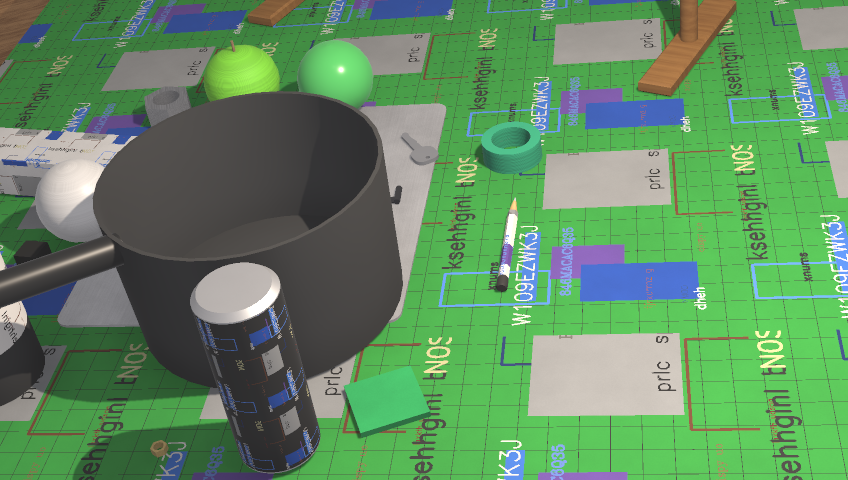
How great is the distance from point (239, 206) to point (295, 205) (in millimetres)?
44

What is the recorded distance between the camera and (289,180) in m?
0.968

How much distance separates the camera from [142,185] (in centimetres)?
91.1

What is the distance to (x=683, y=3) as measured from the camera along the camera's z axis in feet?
3.557

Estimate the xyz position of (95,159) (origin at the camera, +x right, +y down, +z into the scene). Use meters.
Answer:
(-0.273, -0.067, 1.032)

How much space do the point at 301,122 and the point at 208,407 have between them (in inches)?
9.00

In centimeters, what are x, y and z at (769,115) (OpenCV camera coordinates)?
(28.3, -10.2, 101.9)

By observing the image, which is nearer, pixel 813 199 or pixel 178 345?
pixel 178 345

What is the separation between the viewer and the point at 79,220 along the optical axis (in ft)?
3.169

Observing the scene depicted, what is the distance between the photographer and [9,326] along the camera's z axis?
0.848 m

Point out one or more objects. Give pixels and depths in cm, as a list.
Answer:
- key (420,152): 103.6 cm
- ball (69,200): 96.0 cm

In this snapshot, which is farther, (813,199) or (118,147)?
(118,147)

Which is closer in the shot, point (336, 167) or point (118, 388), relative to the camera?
point (118, 388)

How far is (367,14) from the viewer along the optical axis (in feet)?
4.131

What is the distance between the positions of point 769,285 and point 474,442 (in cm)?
24.0

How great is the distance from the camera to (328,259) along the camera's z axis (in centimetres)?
79.8

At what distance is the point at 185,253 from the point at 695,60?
473 mm

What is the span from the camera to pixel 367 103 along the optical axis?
1.121 m
